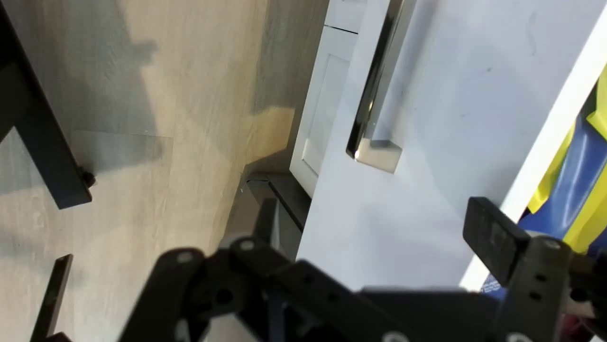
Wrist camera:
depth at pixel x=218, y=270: 111 millimetres.
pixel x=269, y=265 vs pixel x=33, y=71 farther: Pixel x=33, y=71.
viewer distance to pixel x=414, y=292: 95 millimetres.
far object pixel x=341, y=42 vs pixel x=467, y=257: Pixel x=341, y=42.
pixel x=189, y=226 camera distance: 1052 millimetres.
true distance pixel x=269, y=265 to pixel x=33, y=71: 877 millimetres.
